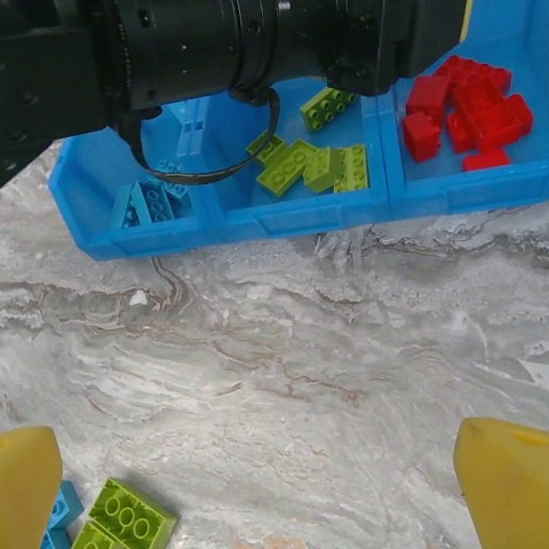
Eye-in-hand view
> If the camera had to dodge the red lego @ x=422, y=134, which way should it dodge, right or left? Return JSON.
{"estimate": "left"}
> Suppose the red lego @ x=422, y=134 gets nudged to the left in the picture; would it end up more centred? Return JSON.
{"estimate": "yes"}
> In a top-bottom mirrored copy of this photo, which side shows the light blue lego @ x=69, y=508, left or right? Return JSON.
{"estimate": "left"}
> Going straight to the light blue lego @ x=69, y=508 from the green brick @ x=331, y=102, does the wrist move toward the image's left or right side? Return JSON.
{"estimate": "left"}
